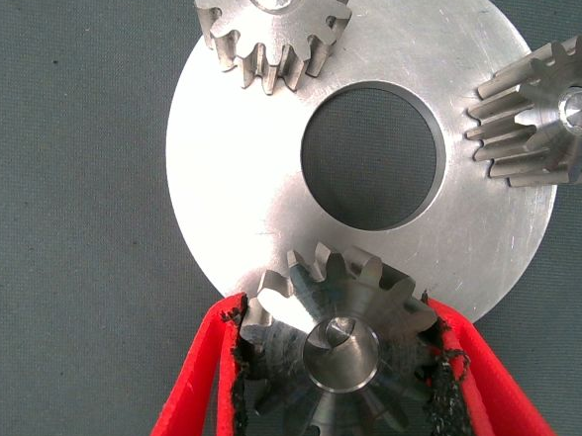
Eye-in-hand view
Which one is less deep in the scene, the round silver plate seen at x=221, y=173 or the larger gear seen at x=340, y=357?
The larger gear.
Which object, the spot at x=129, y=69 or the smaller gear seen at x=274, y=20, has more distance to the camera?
The spot at x=129, y=69.
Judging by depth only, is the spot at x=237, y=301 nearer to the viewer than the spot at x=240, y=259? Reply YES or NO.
YES.
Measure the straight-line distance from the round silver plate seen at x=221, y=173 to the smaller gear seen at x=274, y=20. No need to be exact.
About 0.05 m.
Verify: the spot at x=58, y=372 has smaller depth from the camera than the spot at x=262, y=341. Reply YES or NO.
NO.
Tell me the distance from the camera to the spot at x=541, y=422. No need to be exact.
About 0.06 m.
